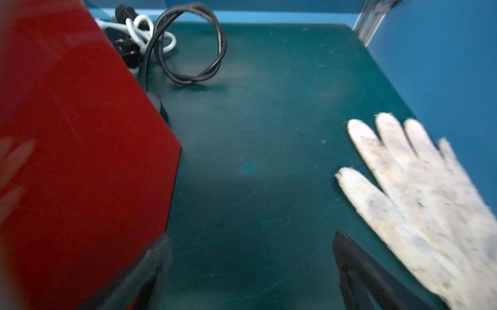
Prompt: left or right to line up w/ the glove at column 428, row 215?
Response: Right.

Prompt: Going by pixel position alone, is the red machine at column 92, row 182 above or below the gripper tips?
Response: Above.

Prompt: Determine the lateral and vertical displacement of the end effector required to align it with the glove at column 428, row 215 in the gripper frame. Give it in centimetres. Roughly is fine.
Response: Right by 18 cm; down by 4 cm.

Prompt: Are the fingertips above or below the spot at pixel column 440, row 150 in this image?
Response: Below.

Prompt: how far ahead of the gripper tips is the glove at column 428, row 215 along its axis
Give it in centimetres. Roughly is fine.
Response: ~6 cm.

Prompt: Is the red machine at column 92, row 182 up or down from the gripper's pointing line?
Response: Up.

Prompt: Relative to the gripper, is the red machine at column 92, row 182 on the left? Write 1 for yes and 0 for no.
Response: 1

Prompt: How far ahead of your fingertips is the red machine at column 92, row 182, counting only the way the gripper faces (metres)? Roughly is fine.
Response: ~0.01 m.

